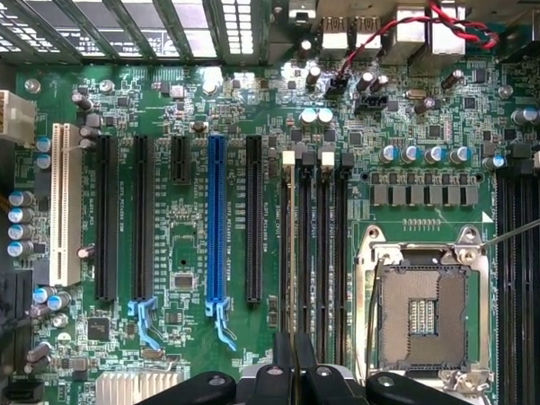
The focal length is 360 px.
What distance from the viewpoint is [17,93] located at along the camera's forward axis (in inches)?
7.85

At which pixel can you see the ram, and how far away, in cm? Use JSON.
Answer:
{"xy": [291, 261], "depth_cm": 19.5}

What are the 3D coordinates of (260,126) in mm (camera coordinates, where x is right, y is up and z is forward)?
(-6, 44, 204)

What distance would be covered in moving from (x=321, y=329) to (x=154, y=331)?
0.308 ft

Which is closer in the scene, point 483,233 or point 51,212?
point 51,212

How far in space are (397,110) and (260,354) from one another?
161 millimetres

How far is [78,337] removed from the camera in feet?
0.638

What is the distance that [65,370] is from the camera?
19.3 cm

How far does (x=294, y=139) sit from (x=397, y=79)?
0.230 ft

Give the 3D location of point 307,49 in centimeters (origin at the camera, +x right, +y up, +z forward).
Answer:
(2.1, 8.4, 19.5)

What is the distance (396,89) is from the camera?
0.207m

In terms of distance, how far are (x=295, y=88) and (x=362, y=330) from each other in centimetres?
14.3

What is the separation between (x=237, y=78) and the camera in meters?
0.205

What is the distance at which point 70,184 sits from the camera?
0.613ft

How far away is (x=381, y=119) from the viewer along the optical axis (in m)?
0.206

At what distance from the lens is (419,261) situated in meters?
0.201

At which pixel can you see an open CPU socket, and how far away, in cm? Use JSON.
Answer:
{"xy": [424, 315], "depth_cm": 20.0}
